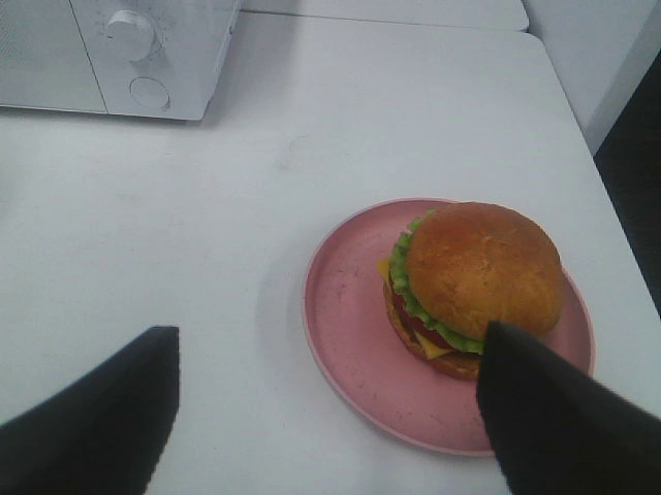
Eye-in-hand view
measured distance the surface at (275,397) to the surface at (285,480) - 5.2 cm.
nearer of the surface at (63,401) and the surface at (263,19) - The surface at (63,401).
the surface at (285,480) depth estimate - 32.0 cm.
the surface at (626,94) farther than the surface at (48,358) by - 15.8 cm.
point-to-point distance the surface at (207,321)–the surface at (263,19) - 44.5 cm.
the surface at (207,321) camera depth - 38.7 cm.
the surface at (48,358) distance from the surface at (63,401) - 32.7 cm.
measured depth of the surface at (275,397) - 35.2 cm.
